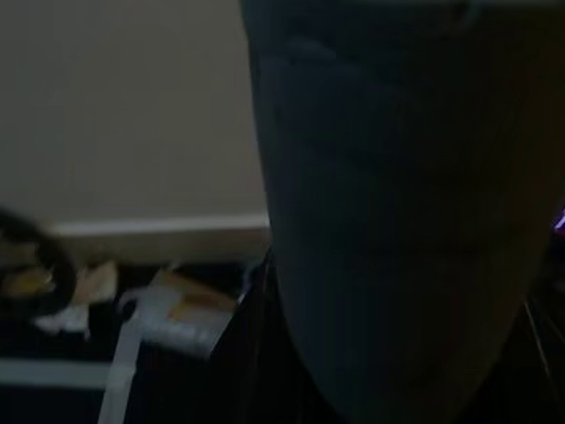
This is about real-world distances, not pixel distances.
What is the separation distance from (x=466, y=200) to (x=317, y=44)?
0.063 feet

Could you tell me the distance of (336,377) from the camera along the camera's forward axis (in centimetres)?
6.4

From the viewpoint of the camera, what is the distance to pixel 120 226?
78.8 cm

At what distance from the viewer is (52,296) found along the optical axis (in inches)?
32.00

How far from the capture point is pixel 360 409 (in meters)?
0.066

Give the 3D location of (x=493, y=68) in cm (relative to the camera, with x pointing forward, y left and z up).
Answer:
(4.8, -1.6, 1.1)

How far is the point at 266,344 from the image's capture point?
6.7 cm

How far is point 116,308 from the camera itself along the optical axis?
0.798m

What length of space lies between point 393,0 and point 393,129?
0.44 inches

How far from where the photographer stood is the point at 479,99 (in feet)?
0.161

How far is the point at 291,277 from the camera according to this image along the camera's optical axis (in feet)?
0.203

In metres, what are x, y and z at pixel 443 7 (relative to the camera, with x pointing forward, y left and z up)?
(0.045, -0.012, 0.015)

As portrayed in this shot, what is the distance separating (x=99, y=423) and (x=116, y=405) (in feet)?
0.081

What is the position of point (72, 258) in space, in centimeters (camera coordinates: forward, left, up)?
(83.4, 26.2, -5.7)

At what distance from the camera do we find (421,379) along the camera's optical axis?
63 millimetres
